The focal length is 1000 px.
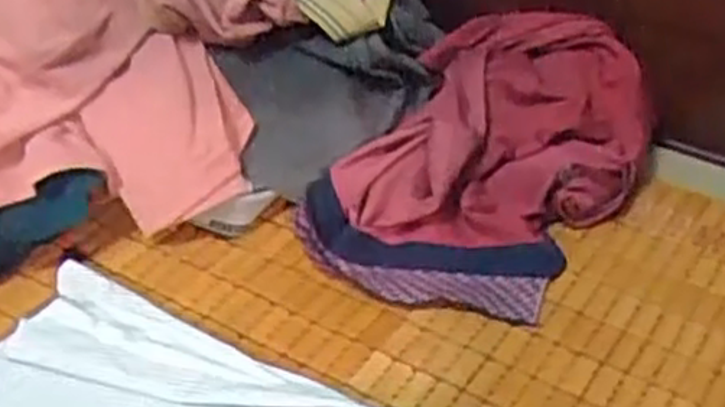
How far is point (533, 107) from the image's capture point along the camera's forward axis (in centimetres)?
75.6

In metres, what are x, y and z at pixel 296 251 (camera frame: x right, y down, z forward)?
(-0.045, 0.034, 0.730)

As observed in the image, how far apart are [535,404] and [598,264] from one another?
13.9 cm

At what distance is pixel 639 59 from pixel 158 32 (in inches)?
14.95

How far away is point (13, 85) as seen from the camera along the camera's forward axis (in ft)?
2.387

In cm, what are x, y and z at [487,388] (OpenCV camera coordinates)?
(7.9, 11.6, 62.5)

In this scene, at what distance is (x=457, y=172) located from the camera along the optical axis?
72.4cm

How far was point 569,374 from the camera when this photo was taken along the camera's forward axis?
2.062 feet

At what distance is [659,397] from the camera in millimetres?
609

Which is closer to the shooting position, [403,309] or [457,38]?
[403,309]

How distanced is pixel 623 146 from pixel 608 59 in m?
0.076

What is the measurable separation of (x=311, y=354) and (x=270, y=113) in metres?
0.195

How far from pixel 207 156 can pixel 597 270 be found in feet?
0.951

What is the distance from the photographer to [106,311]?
2.184 feet

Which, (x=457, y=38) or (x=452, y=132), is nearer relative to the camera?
(x=452, y=132)

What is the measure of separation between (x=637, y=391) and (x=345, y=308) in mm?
202

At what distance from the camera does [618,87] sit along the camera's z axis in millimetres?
769

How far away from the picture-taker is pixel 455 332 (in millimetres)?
662

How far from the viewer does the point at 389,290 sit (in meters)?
0.698

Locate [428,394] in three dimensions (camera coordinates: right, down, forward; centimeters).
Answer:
(4.2, 11.8, 62.3)
